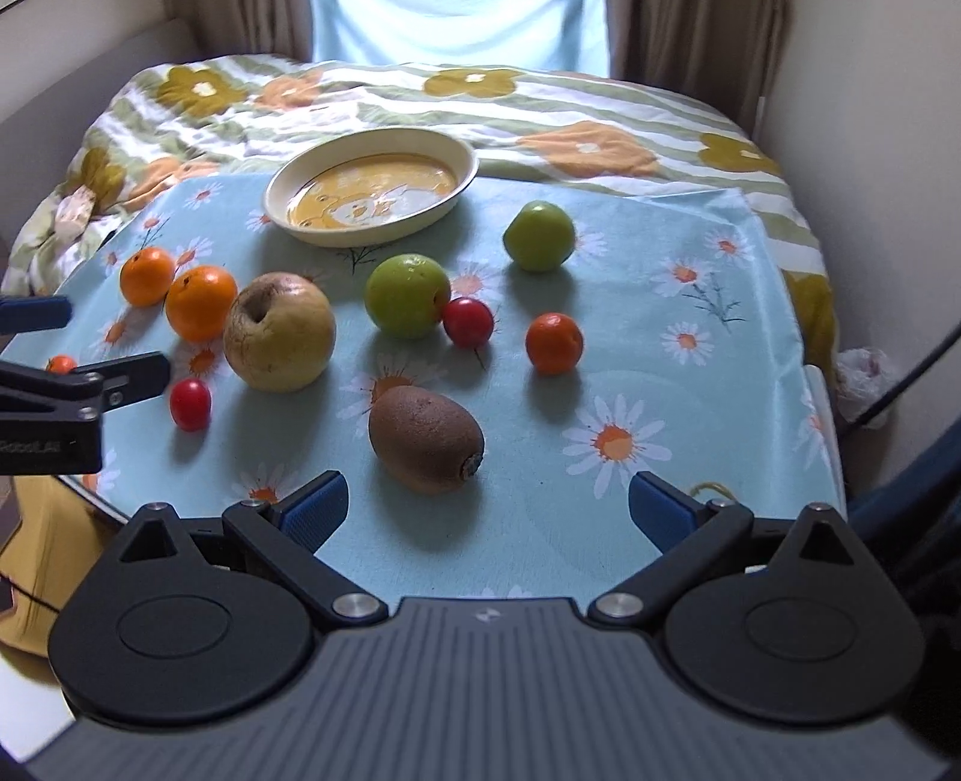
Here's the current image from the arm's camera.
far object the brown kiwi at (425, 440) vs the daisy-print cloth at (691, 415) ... daisy-print cloth
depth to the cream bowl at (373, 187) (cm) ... 39
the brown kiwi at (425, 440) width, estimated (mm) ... 64
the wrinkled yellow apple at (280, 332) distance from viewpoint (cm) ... 22
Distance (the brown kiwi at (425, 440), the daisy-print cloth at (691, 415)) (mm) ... 161
